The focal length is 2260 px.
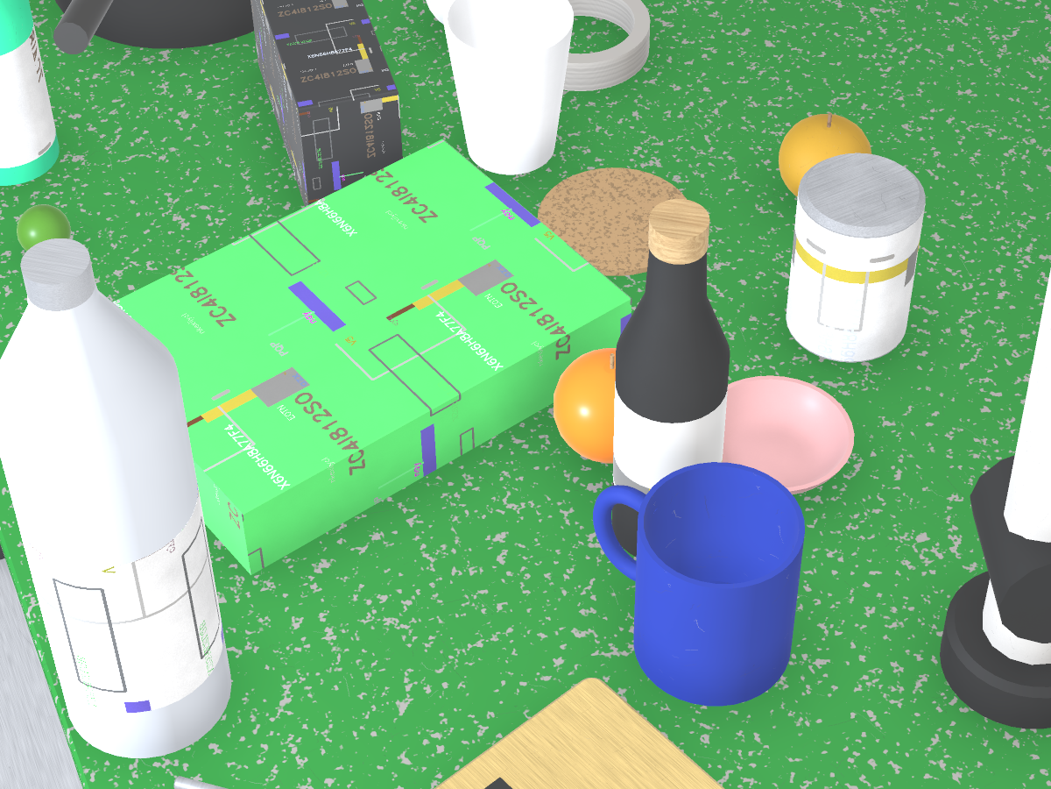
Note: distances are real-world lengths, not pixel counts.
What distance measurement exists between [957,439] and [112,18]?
2.202 ft

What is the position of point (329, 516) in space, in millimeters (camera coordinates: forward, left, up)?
(1278, 111, -69)

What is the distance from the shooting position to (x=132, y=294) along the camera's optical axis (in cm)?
134.9

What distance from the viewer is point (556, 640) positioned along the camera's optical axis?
123.0cm

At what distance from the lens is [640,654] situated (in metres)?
1.21

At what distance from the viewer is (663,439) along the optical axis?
3.915 ft

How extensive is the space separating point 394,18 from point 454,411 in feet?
1.42

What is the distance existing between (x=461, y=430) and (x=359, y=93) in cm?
24.1

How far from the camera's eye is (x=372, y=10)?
162.9 centimetres

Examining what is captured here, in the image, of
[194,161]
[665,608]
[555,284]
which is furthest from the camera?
[194,161]

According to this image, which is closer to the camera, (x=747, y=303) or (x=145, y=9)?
(x=747, y=303)

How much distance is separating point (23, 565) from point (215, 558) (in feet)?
0.35

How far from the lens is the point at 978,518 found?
3.779 feet

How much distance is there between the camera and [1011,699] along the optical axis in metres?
1.17

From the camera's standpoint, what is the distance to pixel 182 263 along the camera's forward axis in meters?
1.45

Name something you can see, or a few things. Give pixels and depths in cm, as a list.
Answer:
- ball (42, 225): 142.6 cm
- coaster (607, 216): 146.5 cm

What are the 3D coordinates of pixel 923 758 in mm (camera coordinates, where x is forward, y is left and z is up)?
(1173, -207, -189)

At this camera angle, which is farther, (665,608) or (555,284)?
(555,284)
